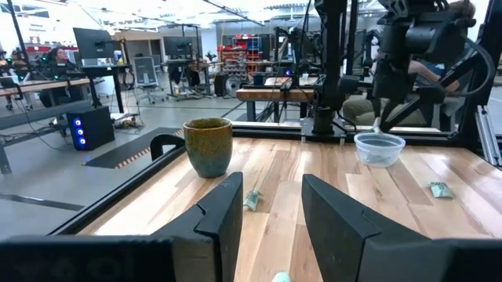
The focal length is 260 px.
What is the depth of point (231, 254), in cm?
8.5
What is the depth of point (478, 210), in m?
0.406
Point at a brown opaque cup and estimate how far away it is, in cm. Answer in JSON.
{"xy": [208, 131], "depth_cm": 49.7}
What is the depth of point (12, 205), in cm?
213.6
